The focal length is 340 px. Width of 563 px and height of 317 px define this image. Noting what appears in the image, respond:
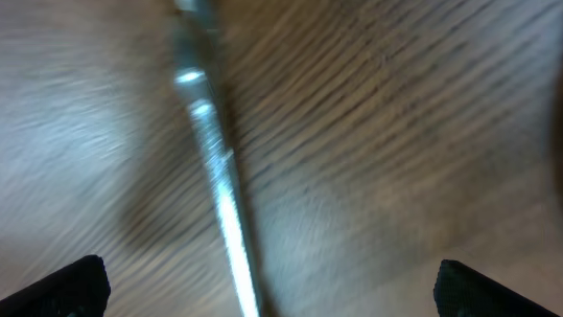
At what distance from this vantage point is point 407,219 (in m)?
0.097

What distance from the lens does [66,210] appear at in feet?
0.317

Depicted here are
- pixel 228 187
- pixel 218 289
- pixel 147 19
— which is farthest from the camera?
pixel 218 289

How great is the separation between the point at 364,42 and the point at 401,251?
6.4 centimetres

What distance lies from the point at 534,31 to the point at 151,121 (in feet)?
0.289

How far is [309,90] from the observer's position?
0.079 m

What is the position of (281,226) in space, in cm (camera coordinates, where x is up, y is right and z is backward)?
(-2.0, 0.0, -9.9)

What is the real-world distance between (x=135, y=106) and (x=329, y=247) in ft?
0.220

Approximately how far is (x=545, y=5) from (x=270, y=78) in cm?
5.9

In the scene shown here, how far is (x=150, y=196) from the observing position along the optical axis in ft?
0.308

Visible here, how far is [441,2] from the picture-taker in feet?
0.227

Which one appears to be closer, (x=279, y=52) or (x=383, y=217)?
(x=279, y=52)

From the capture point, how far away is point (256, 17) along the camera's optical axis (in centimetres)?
7.1

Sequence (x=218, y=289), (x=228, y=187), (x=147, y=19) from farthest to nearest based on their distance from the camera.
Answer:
(x=218, y=289) → (x=228, y=187) → (x=147, y=19)

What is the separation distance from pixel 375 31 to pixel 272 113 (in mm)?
29

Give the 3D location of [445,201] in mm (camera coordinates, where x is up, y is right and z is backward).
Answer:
(-12, 45, -94)

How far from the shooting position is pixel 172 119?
0.270 feet

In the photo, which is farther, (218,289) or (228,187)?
(218,289)

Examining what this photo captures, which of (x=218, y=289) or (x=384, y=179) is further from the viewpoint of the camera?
(x=218, y=289)

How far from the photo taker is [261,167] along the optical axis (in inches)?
3.50

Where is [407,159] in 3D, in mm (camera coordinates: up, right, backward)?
(0, 32, -88)

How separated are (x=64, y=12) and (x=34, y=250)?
0.077 m

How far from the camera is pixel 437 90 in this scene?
79 mm
